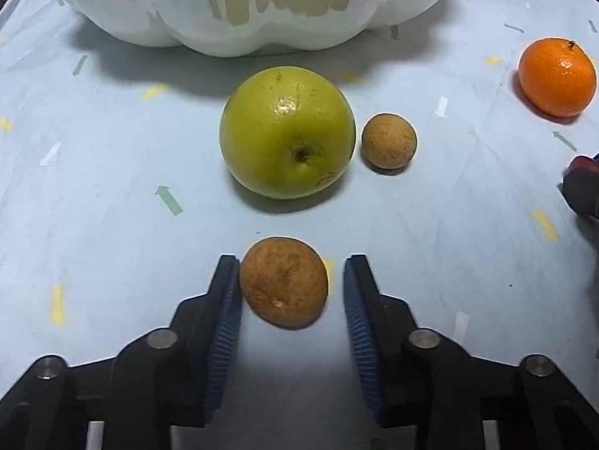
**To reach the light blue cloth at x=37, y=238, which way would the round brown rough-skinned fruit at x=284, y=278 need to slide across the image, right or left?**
left

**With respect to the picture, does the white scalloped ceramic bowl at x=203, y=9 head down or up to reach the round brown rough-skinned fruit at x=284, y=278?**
down

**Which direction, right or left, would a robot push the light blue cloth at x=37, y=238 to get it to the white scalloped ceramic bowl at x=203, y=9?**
right

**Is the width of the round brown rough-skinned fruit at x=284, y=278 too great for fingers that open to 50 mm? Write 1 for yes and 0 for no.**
0

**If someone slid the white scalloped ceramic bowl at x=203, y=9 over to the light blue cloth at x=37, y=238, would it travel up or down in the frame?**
down

